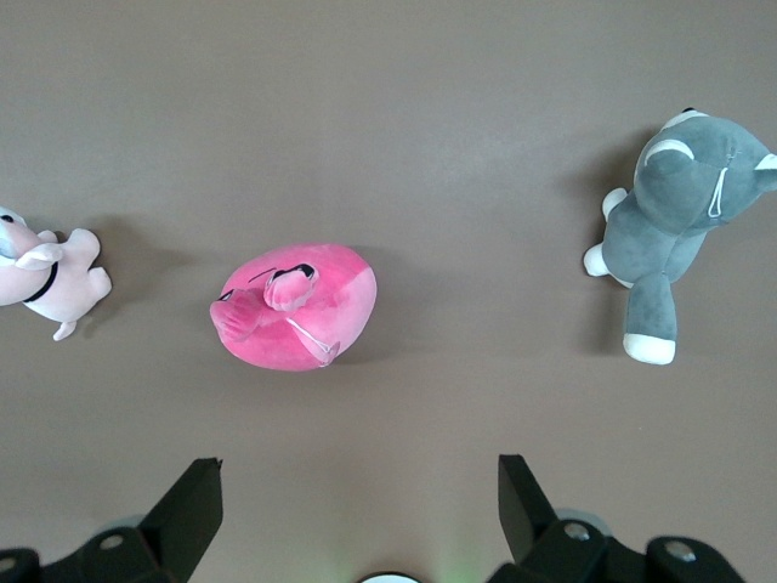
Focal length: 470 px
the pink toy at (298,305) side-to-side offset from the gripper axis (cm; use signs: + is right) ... -7.6
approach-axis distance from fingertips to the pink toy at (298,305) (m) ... 0.293
